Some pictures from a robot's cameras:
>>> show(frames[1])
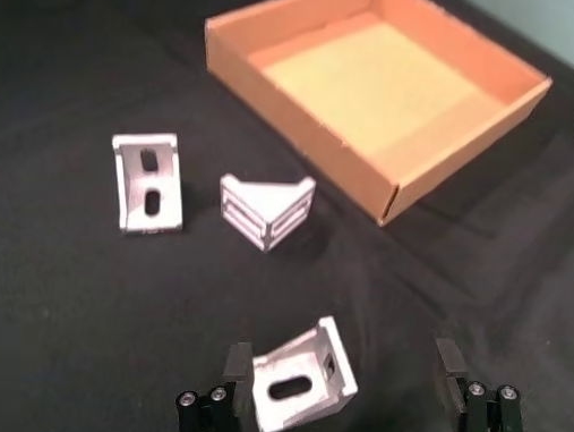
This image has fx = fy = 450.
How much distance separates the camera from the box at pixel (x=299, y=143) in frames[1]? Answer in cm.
Roughly 31.6 cm from the viewpoint.
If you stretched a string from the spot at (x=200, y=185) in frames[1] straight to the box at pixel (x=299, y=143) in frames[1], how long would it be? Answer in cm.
7.5 cm or so.
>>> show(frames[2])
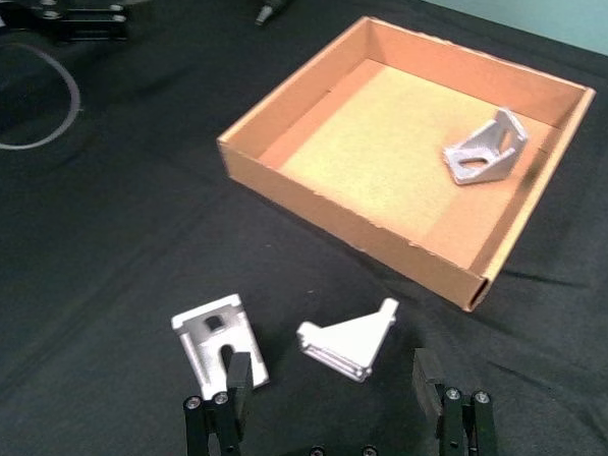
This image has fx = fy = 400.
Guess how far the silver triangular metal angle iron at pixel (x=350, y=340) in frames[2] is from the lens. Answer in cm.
It's about 20.3 cm away.
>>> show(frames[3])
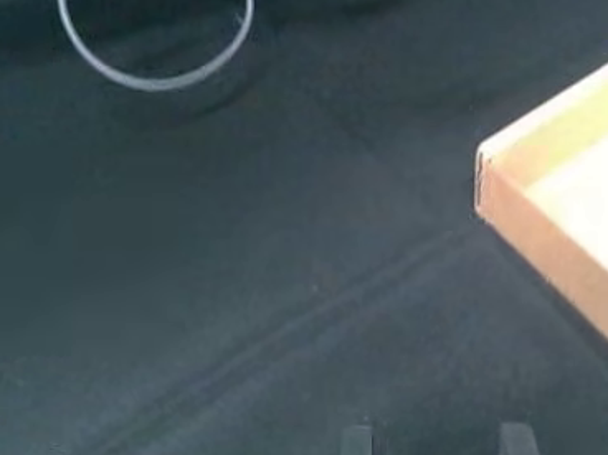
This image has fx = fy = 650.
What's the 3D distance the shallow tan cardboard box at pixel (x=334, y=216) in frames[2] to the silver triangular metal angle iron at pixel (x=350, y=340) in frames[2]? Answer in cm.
They're about 8.5 cm apart.
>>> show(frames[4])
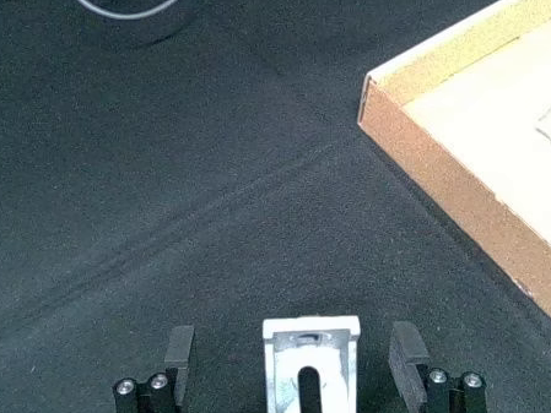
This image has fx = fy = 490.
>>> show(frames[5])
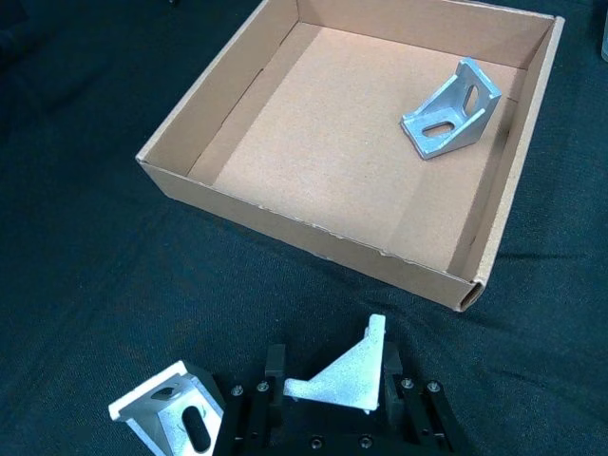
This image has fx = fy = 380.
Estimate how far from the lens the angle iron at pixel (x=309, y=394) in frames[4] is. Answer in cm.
20.0 cm.
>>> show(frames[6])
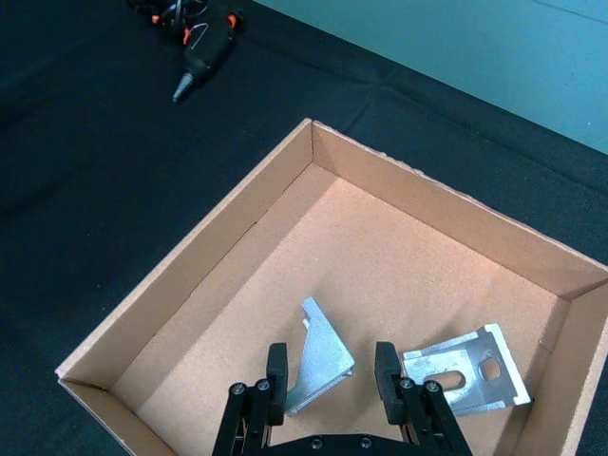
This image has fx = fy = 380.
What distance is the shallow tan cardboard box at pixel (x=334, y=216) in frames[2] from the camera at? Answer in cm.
The depth is 25.9 cm.
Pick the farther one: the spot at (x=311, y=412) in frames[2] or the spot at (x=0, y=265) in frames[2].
The spot at (x=0, y=265) in frames[2] is the farther one.
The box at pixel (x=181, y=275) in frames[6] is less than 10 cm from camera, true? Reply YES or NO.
NO.
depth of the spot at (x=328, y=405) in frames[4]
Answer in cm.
Roughly 19.8 cm from the viewpoint.
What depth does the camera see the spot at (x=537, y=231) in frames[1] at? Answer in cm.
30.7 cm, roughly.
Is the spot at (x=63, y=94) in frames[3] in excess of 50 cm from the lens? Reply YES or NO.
NO.
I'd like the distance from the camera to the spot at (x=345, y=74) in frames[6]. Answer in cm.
Depth: 32.3 cm.
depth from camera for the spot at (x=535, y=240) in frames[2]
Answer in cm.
I'd say 27.2 cm.
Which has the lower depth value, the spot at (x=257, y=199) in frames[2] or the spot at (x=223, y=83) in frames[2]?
It looks like the spot at (x=257, y=199) in frames[2] is nearer.
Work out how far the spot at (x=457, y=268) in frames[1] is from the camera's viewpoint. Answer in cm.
Roughly 28.1 cm from the viewpoint.
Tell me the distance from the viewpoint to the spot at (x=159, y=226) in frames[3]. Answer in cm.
Looks like 29.4 cm.
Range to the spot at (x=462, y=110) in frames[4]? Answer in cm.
I'd estimate 27.9 cm.
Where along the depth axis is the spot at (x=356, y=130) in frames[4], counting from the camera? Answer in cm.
It's roughly 27.2 cm from the lens.
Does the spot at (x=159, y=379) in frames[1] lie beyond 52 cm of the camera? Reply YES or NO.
NO.
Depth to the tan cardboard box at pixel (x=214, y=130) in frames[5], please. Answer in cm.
26.7 cm from the camera.
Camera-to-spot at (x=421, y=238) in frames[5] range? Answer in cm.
The spot at (x=421, y=238) in frames[5] sits about 21.8 cm away.
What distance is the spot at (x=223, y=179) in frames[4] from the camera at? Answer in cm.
I'd say 25.6 cm.
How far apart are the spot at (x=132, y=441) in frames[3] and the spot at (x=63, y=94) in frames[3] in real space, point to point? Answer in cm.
It comes to 19.1 cm.
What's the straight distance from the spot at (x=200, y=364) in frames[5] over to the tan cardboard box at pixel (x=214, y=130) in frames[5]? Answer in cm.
The distance is about 15.9 cm.
